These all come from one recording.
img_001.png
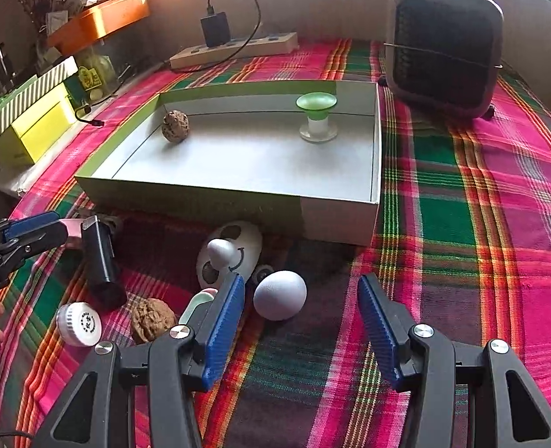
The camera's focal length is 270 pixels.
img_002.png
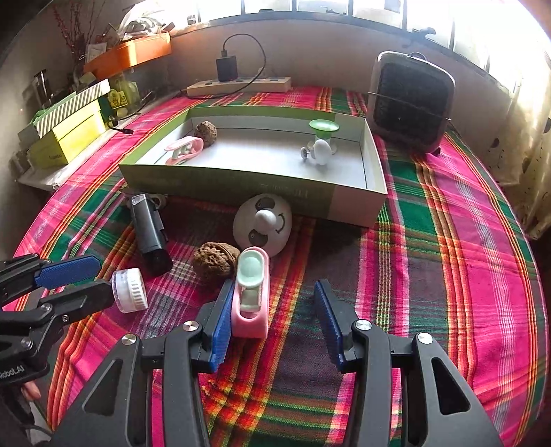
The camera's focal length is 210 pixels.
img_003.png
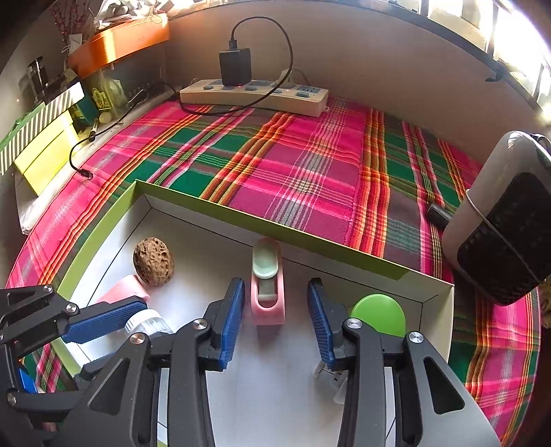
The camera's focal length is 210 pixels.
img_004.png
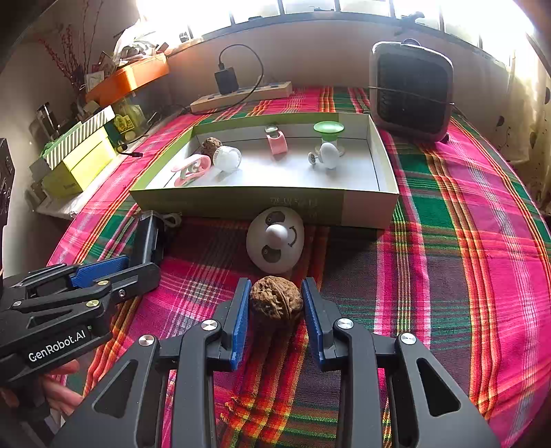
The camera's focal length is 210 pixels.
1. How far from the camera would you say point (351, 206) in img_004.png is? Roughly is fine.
Approx. 5 inches.
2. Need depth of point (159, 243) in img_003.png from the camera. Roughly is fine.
Approx. 5 inches.
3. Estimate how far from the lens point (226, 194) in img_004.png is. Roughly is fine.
Approx. 6 inches.
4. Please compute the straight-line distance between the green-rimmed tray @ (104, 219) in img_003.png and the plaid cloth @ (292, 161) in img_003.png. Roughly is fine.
Approx. 7 inches.
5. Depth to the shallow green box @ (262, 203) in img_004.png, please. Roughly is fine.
Approx. 6 inches.
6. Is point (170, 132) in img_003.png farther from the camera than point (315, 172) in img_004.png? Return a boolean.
True
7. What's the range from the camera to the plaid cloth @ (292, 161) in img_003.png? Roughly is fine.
Approx. 8 inches.
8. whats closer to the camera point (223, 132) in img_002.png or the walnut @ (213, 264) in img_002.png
The walnut @ (213, 264) in img_002.png.
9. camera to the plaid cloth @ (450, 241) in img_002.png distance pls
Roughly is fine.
Approx. 6 inches.
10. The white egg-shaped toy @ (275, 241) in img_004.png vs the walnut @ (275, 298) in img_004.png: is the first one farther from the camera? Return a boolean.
True
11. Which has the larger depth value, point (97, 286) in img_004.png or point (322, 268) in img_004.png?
Point (322, 268) in img_004.png.
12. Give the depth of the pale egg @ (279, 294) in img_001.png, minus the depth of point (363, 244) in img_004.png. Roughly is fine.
-1 inch.
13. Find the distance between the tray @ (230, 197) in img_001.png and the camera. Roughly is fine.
Approx. 6 inches.
